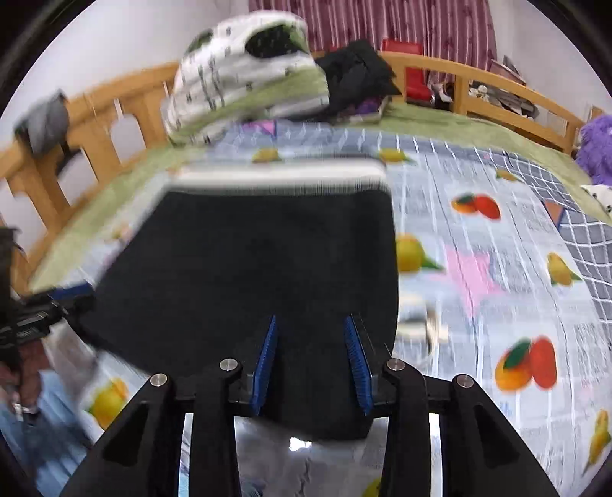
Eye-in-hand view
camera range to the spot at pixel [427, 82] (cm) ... 137.6
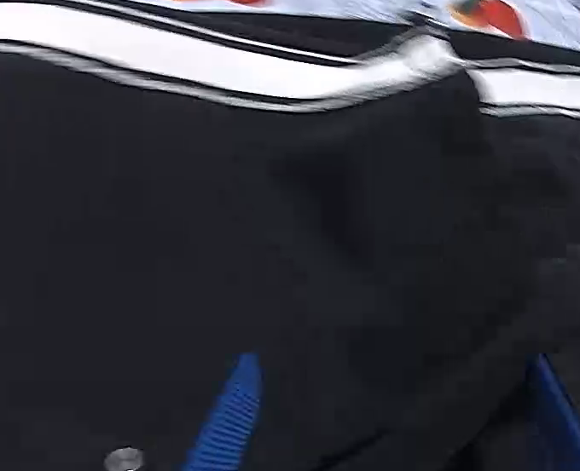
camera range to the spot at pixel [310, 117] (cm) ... 22.9
